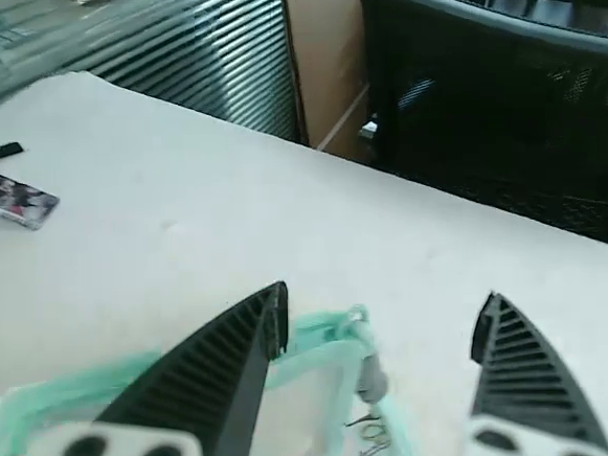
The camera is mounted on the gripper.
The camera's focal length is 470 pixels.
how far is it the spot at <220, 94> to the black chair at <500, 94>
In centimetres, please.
80.7 cm
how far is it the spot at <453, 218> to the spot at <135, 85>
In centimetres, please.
73.9 cm
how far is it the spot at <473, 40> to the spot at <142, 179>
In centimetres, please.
41.2 cm
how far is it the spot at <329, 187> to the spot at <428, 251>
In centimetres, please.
14.5 cm
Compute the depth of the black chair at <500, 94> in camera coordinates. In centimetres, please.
54.2 cm
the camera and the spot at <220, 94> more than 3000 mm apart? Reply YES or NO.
NO
